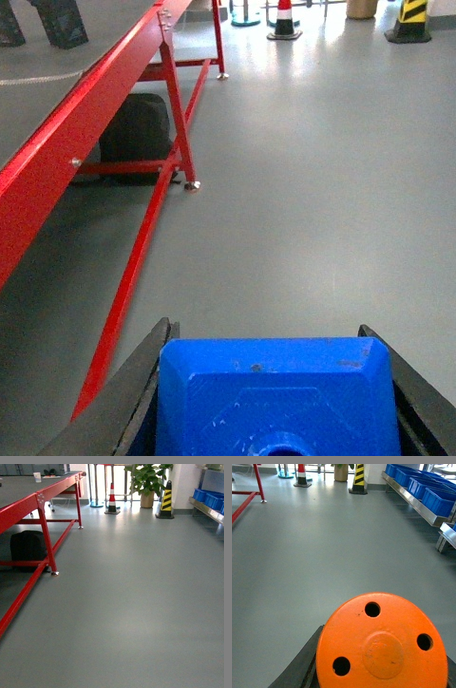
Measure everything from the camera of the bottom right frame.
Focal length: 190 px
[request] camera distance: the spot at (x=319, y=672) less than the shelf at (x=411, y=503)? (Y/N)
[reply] Y
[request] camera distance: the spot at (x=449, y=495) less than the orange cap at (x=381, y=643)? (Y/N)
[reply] N
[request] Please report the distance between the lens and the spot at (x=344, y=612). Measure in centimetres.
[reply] 6.9 centimetres
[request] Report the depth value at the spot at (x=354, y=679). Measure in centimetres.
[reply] 6.2 centimetres
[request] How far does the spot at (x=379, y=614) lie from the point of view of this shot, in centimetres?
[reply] 6.7 centimetres
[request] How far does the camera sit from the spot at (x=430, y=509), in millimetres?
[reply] 1963 millimetres
